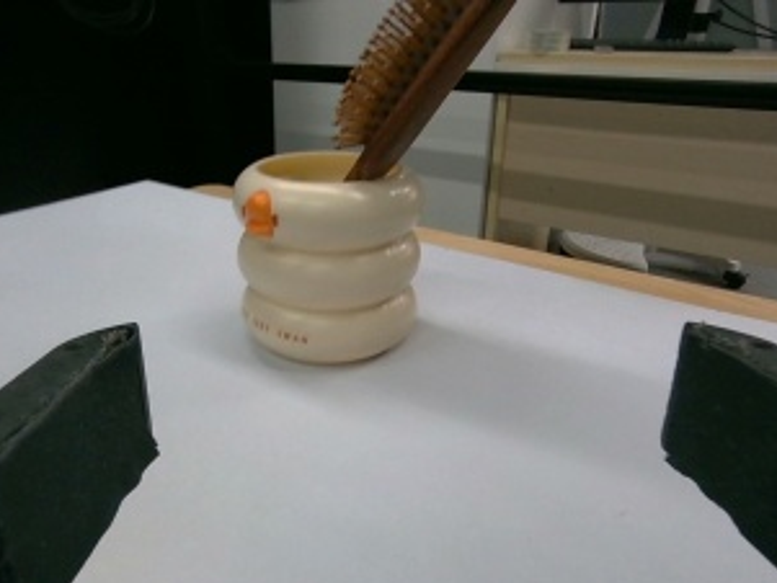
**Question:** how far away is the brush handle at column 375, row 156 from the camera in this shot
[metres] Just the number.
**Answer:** 0.266

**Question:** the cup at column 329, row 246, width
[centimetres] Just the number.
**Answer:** 9.7

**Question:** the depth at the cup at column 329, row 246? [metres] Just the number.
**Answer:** 0.273

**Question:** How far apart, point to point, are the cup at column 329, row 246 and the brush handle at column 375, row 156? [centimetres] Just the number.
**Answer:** 4.8

